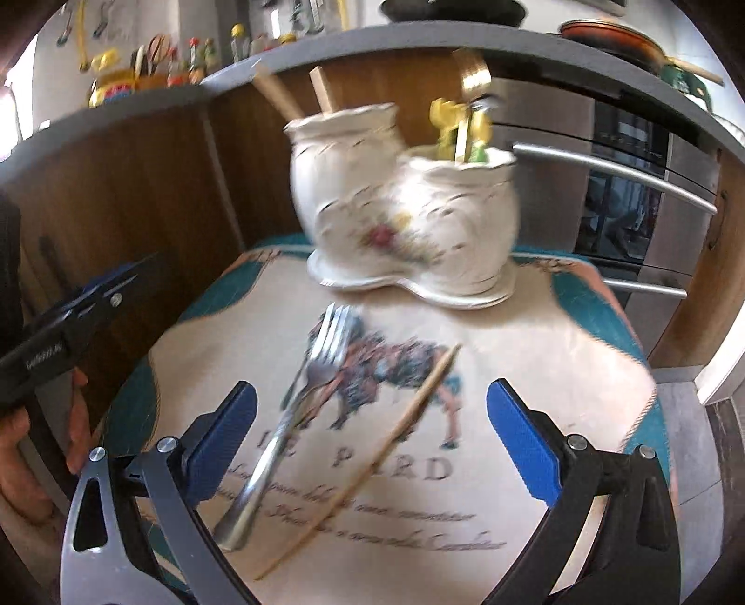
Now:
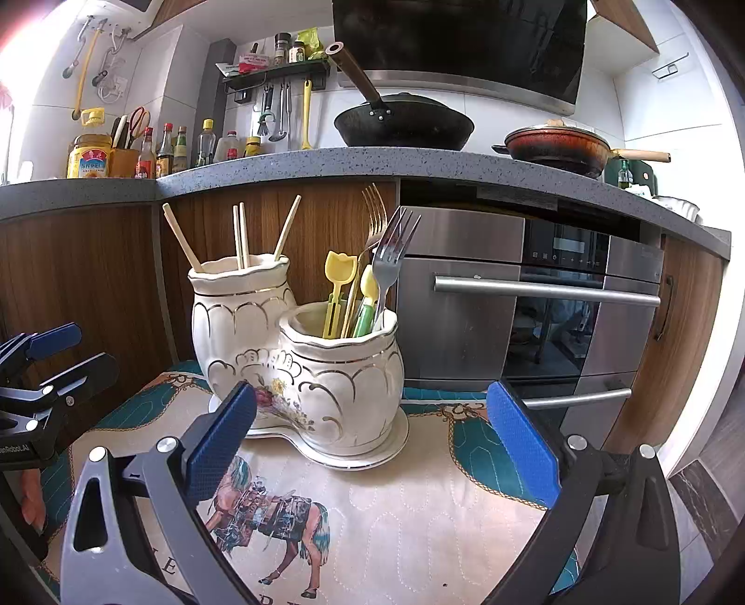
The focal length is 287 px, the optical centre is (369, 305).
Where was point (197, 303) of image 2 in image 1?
[302, 151]
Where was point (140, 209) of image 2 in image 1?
[188, 113]
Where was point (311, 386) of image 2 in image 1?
[443, 213]
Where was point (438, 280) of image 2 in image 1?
[516, 146]
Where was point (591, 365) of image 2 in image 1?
[652, 256]
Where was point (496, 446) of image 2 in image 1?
[590, 298]
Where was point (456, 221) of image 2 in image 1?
[527, 93]
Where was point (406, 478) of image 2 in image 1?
[519, 320]
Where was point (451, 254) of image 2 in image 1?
[525, 123]
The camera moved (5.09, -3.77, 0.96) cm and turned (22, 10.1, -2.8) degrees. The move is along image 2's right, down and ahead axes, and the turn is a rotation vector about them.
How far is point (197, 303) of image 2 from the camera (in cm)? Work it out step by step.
Match in image 1: (302, 151)
Lens distortion: too large to triangulate
Estimated depth ~ 18.6 cm
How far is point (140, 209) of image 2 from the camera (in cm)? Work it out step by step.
Match in image 1: (188, 113)
Lens distortion: too large to triangulate
Estimated depth ~ 40.1 cm
